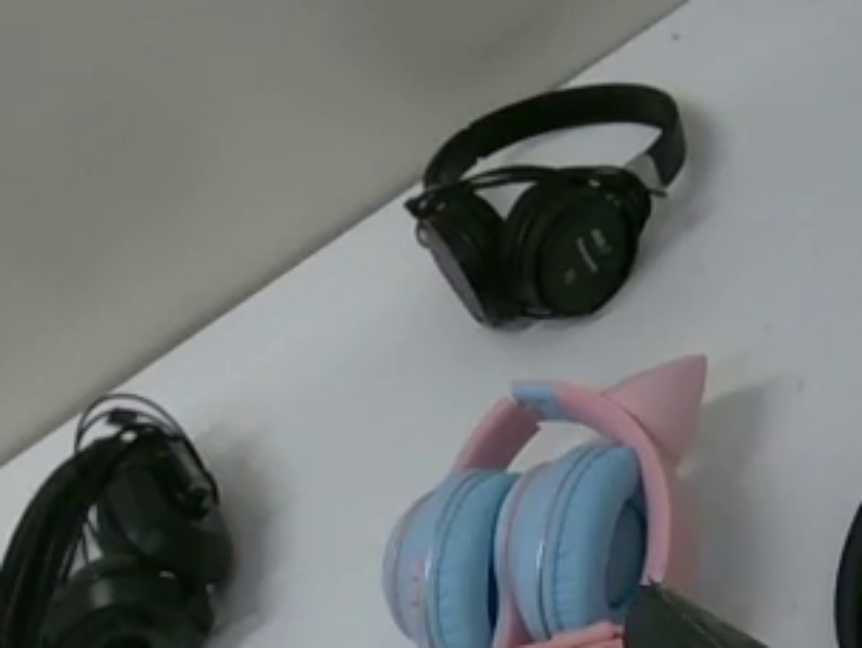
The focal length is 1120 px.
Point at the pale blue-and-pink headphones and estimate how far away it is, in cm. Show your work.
Pixel: (512, 569)
Endpoints: (387, 548), (689, 568)
Span in the image = √((689 − 387)² + (568 − 548)²) = 303 px
True span ≈ 12.3 cm
Depth = focal length × true span ÷ span in the image = 1120 × 12.3 ÷ 303 = 45.5 cm
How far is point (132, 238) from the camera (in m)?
0.73
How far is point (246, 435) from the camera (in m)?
0.69
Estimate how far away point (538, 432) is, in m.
0.56
